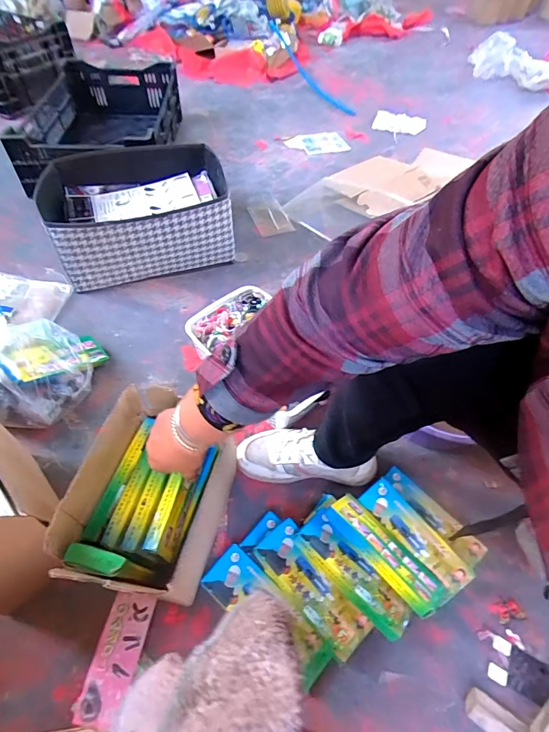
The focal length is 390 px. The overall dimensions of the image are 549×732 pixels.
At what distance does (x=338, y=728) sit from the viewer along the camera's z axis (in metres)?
0.510

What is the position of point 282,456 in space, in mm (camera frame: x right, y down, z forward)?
(13, 152, 663)

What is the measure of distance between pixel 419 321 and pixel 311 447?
1.428 ft

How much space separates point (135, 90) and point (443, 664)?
2.085 meters

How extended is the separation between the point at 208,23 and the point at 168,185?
1.609m

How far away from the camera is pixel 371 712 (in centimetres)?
52.2

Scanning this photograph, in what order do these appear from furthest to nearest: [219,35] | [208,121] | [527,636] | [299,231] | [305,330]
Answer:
[219,35] → [208,121] → [299,231] → [527,636] → [305,330]

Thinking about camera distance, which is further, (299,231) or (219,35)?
(219,35)

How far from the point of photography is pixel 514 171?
0.182 metres

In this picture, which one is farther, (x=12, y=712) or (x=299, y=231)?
(x=299, y=231)

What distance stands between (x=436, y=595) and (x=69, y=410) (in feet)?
2.296

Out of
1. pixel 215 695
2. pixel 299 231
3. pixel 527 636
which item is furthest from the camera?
pixel 299 231

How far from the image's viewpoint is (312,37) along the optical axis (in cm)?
221.3

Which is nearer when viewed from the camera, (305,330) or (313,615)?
(305,330)

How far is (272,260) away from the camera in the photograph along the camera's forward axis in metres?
1.060

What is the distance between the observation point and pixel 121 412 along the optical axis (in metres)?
0.531

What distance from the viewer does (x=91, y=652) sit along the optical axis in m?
0.533

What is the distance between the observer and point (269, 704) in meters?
0.134

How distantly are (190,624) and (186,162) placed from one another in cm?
112.7

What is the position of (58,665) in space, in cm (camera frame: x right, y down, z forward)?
(-29.8, 41.3, 53.8)

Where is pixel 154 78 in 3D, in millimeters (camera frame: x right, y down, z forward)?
(-472, -1127, 1516)

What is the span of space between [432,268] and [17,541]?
538 millimetres

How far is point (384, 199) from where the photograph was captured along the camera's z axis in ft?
3.715
